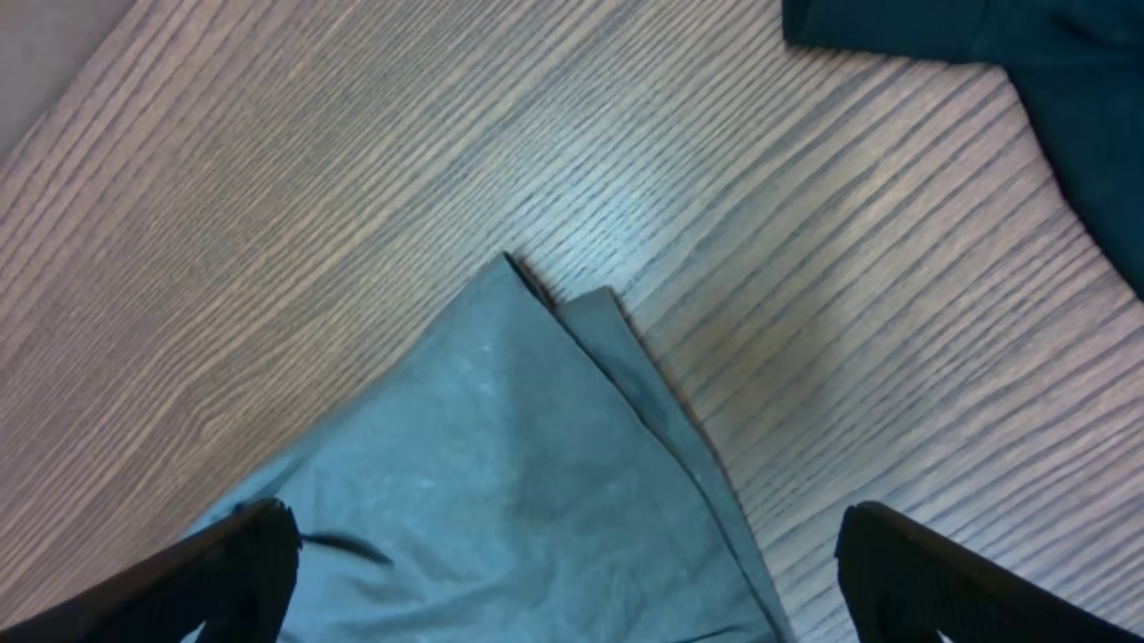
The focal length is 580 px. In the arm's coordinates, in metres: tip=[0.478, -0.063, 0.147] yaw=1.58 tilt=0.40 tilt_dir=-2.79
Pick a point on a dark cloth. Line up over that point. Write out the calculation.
Dark cloth: at (1066, 43)
Where the gripper would land: (619, 382)
Error right in the image: about 0.160 m
Error up in the image: about 0.129 m
Image right, in the arm's axes = (cos(yaw), sin(yaw)) = (cos(1.58), sin(1.58)) = (-0.009, 1.000)
Image up, in the arm's axes = (-sin(yaw), cos(yaw)) = (-1.000, -0.009)
Move = error right * image right + error up * image up = 0.160 * (-0.009, 1.000) + 0.129 * (-1.000, -0.009) = (-0.130, 0.159) m
Goal = tip + move = (0.478, -0.063) + (-0.130, 0.159) = (0.348, 0.096) m
Distance to move = sqrt((-0.130)^2 + 0.159^2) = 0.205 m
Lined up to begin with (within 0.02 m)? 0.205 >= 0.02, so no
